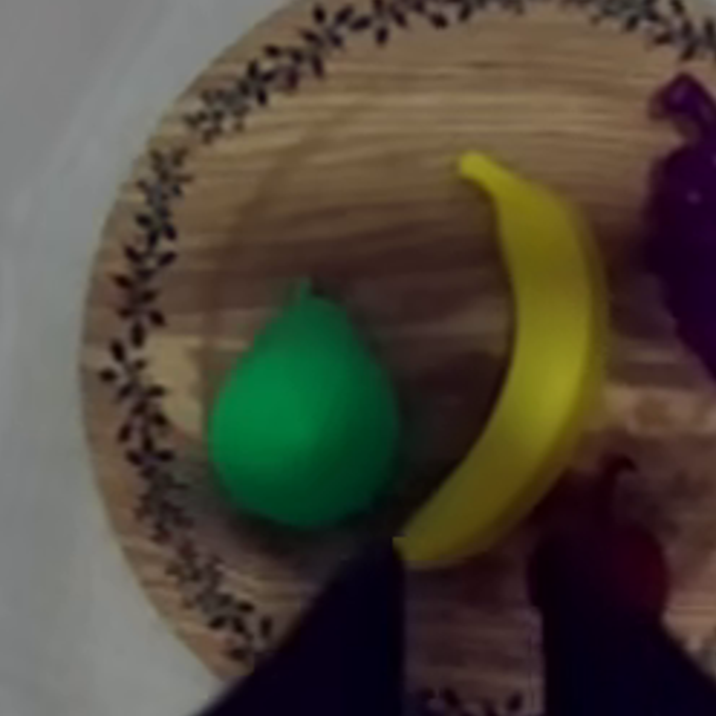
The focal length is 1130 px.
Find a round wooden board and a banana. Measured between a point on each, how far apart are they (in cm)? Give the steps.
Round wooden board: pixel (500, 53), depth ≈ 40.8 cm
Banana: pixel (509, 472), depth ≈ 36.4 cm
Offset in the image plane ≈ 15.1 cm
Depth offset = 40.8 − 36.4 = 4.4 cm
Straight-line distance = √(offset in the image plane² + depth offset²) = √(15.1² + 4.4²) = 15.7 cm
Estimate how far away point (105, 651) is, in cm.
39.7
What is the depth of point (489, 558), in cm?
39.2
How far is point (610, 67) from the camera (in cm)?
40.5
